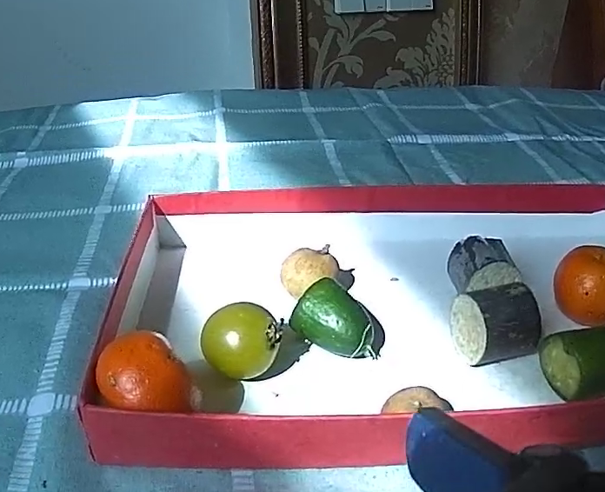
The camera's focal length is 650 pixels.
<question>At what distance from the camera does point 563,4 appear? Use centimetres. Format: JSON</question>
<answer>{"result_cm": 115}</answer>
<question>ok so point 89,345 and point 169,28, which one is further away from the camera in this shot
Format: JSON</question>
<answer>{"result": "point 169,28"}</answer>
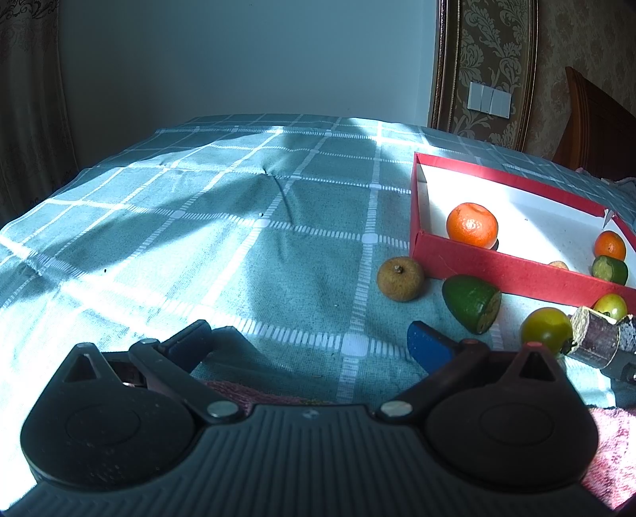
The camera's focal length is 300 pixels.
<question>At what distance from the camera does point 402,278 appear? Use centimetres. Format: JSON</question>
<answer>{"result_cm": 16}</answer>
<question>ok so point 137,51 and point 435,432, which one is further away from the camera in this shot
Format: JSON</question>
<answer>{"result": "point 137,51"}</answer>
